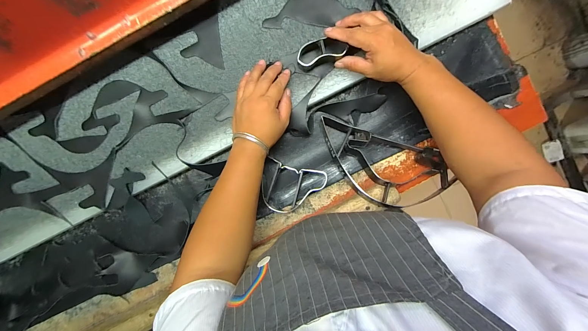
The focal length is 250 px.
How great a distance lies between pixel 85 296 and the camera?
463mm

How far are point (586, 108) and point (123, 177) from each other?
2169 mm

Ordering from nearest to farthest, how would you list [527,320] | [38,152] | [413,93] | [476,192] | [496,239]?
[527,320] < [496,239] < [476,192] < [413,93] < [38,152]

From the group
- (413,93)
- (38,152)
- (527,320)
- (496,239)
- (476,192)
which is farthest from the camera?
(38,152)

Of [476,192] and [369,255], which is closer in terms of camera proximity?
[369,255]

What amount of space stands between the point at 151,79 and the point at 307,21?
11.22 inches

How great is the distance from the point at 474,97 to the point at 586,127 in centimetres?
160.9

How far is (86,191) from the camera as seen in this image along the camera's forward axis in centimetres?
43.6

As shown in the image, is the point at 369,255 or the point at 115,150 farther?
the point at 115,150

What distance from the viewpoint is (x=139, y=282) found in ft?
1.513

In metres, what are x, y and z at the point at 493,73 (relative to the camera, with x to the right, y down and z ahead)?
(0.354, -0.163, 0.441)

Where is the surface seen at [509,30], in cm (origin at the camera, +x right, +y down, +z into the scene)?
(130.6, -81.6, 150.0)

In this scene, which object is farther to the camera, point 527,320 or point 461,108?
point 461,108

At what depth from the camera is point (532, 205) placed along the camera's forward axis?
9.96 inches

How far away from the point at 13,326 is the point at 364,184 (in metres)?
0.696

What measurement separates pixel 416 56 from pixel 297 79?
0.184 metres

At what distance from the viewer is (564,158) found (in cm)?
139.9

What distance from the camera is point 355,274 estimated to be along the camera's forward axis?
0.226 metres

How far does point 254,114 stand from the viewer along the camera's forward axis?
377mm

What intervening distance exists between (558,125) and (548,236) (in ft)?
5.954

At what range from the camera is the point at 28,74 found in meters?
0.359

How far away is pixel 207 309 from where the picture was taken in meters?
0.264

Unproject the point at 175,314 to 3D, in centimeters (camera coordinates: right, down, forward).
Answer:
(-12.6, 15.9, 26.4)
